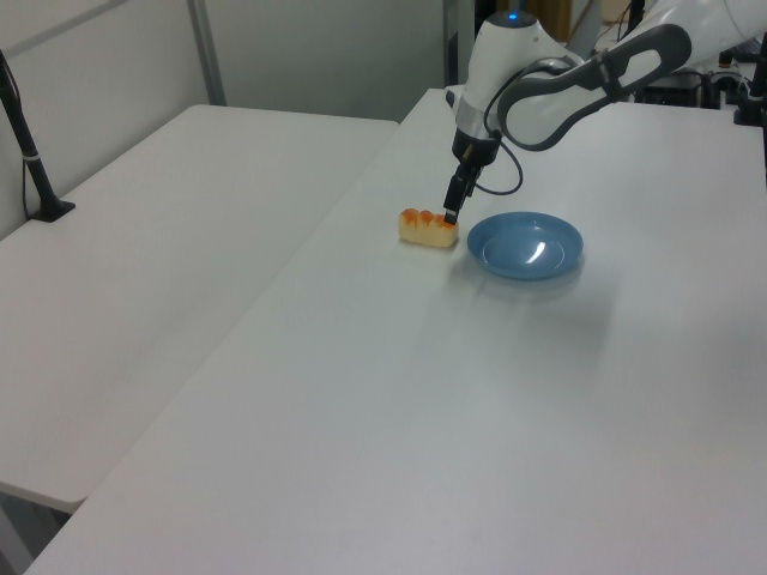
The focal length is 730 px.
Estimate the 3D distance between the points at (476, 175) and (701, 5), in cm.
42.7
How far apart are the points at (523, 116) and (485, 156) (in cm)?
18.5
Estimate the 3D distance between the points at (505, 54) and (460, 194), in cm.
23.4
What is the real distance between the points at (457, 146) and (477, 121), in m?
0.070
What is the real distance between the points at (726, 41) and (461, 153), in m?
0.412
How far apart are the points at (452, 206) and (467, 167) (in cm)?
6.8
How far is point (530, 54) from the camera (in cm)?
104.0
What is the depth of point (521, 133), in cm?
99.5
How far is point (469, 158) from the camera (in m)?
1.166
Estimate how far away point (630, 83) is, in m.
0.921
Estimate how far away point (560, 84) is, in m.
0.952
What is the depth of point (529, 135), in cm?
99.3
